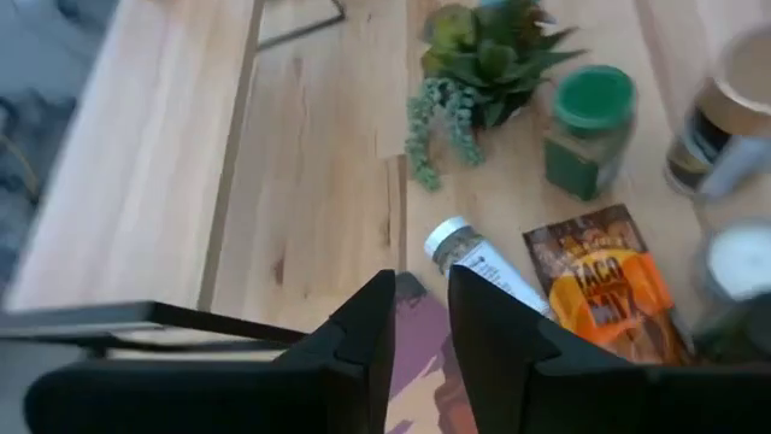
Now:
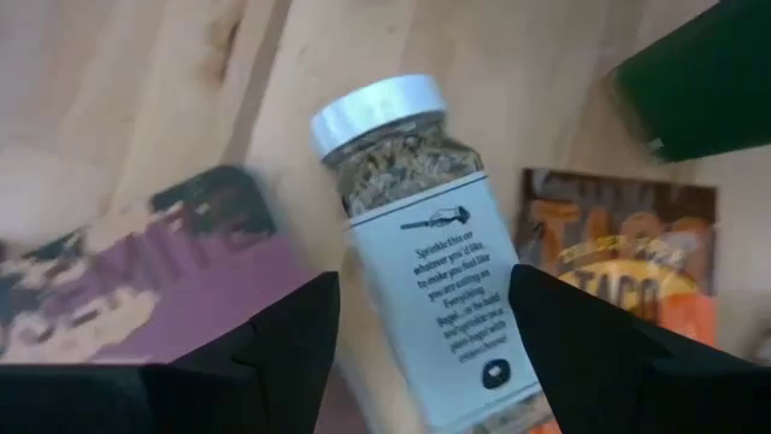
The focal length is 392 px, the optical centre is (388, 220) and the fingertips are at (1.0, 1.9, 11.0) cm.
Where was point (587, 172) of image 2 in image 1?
[555, 222]
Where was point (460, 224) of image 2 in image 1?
[482, 262]
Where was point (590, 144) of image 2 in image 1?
[554, 208]
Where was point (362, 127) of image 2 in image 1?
[439, 241]
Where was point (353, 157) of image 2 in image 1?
[440, 255]
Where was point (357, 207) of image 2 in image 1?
[446, 272]
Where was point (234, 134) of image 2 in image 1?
[399, 263]
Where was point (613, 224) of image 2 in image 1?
[577, 239]
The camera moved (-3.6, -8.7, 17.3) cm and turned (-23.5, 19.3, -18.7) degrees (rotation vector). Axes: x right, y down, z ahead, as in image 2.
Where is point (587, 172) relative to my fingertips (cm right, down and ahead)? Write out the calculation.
In image 1: (555, 222)
Lens distortion: small
With the camera's turn undone = (555, 222) rotated by (23.5, -19.3, 18.7) degrees = (437, 94)
Disparity in x = 437 - 587 = -150 px
Pixels from centre = 437 - 388 = 49 px
Depth = (focal length * move right - pixels from centre * move ahead) / disparity = (392 * (-3.6) - 49 * 17.3) / (-150) = (-1411.2 - 847.7) / (-150) = -2258.9 / (-150) = 15.1 cm
Right of the camera = (x - centre x) * depth / focal length = (587 - 388) * 15.1 / 392 = 7.7 cm
Down from the camera = (y - centre y) * depth / focal length = (172 - 220) * 15.1 / 392 = -1.8 cm
From the fingertips = (right, down, depth) - fingertips = (7.7, -1.8, 15.1) - (1.0, 1.9, 11.0) = (6.7, -3.7, 4.1) cm
Would closing now pinch that exact spot? no
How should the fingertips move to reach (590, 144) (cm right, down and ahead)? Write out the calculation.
In image 1: (554, 208)
Lens distortion: small
With the camera's turn undone = (554, 208) rotated by (23.5, -19.3, 18.7) degrees = (442, 80)
Disparity in x = 442 - 590 = -148 px
Pixels from centre = 442 - 388 = 54 px
Depth = (focal length * move right - pixels from centre * move ahead) / disparity = (392 * (-3.6) - 54 * 17.3) / (-148) = (-1411.2 - 934.2) / (-148) = -2345.4 / (-148) = 15.8 cm
Right of the camera = (x - centre x) * depth / focal length = (590 - 388) * 15.8 / 392 = 8.1 cm
Down from the camera = (y - centre y) * depth / focal length = (144 - 220) * 15.8 / 392 = -3.1 cm
From the fingertips = (right, down, depth) - fingertips = (8.1, -3.1, 15.8) - (1.0, 1.9, 11.0) = (7.1, -5.0, 4.8) cm
Would closing now pinch that exact spot? no
